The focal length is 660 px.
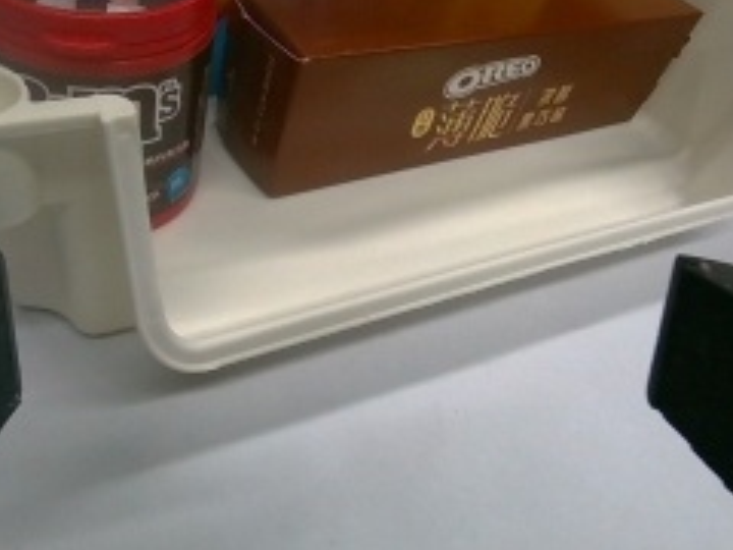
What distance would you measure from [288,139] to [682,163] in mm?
182

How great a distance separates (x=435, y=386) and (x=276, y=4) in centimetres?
12.4

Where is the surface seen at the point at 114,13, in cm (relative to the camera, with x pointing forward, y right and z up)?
(14.1, -5.7, 5.9)

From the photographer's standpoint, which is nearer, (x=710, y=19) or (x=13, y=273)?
(x=13, y=273)

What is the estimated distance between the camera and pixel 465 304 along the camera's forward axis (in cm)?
21.0

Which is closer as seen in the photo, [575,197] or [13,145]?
[13,145]

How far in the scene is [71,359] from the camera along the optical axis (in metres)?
0.160

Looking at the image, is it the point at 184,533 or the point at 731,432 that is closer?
the point at 731,432

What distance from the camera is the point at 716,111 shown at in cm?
29.0

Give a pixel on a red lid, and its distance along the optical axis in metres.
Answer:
[83, 16], 0.137 metres

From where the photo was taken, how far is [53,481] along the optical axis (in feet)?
0.452

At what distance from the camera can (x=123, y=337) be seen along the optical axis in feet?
0.551

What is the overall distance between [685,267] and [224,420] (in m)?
0.108

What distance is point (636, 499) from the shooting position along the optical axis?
0.178m

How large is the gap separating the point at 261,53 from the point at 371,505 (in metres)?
0.130

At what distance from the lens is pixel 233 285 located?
0.190m

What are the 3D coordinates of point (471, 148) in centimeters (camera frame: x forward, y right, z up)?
(26.1, 4.0, 4.9)

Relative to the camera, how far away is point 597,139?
29.7cm
